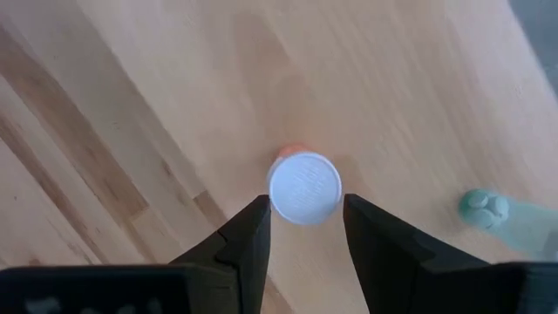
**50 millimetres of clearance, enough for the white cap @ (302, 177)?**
yes

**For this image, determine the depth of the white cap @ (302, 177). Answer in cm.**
That's 9.8 centimetres.

